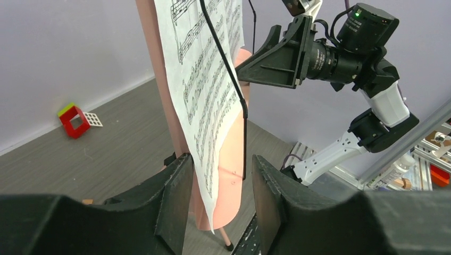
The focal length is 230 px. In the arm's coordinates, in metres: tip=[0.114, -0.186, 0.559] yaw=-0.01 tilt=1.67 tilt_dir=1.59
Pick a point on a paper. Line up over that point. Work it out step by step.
Paper: pixel (204, 96)
Going straight down, the gripper lands at: (207, 198)
Error right in the image: about -0.016 m
Error up in the image: about 0.056 m
Image right, in the arm's axes = (cos(yaw), sin(yaw)) = (cos(-0.01), sin(-0.01)) = (1.000, -0.010)
Image up, in the arm's axes = (-sin(yaw), cos(yaw)) = (0.010, 1.000)
Move = error right * image right + error up * image up = -0.016 * (1.000, -0.010) + 0.056 * (0.010, 1.000) = (-0.015, 0.056) m
New position = tip + move = (0.114, -0.186) + (-0.015, 0.056) = (0.099, -0.130) m
Distance to move = sqrt((-0.015)^2 + 0.056^2) = 0.058 m
Already lined up (within 0.02 m)? 0.058 >= 0.02, so no
